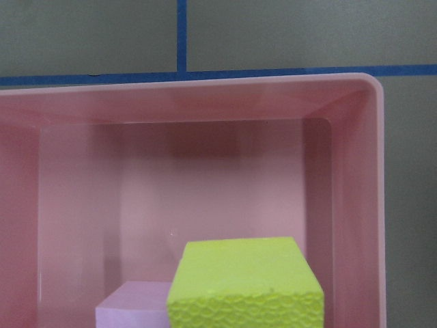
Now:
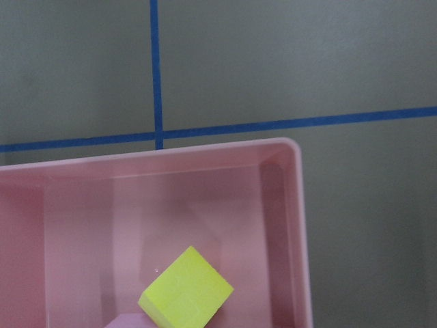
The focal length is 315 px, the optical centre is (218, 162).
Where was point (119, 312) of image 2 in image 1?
[124, 279]
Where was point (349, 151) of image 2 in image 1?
[412, 109]
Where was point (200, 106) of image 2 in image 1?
[235, 44]
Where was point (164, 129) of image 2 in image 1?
[188, 69]
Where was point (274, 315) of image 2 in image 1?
hidden
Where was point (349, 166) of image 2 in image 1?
[410, 127]
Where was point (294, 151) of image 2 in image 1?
[376, 91]
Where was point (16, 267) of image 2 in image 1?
[5, 220]
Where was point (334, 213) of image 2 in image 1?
[386, 181]
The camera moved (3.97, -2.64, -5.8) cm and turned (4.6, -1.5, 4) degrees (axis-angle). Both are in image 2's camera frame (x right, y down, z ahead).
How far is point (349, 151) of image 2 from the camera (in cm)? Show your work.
In image 1: (412, 109)
Lens distortion: small
Corrected for the turn = (412, 109) rotated by (-4.6, 1.5, -4) degrees = (418, 120)
Parallax in x = 418 − 349 = 69 px
Pixels from centre = 418 − 218 = 200 px
Depth = (focal length × move right − pixels from centre × move ahead) ÷ parallax = (315 × 3.97 − 200 × (-5.8)) ÷ 69 = (1250.55 − (-1160)) ÷ 69 = 2410.55 ÷ 69 = 34.9 cm
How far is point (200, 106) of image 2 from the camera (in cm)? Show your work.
In image 1: (235, 44)
Lens distortion: small
Corrected for the turn = (235, 44) rotated by (-4.6, 1.5, -4) degrees = (236, 71)
Parallax in x = 236 − 200 = 36 px
Pixels from centre = 236 − 218 = 18 px
Depth = (focal length × move right − pixels from centre × move ahead) ÷ parallax = (315 × 3.97 − 18 × (-5.8)) ÷ 36 = (1250.55 − (-104.4)) ÷ 36 = 1354.95 ÷ 36 = 37.6 cm
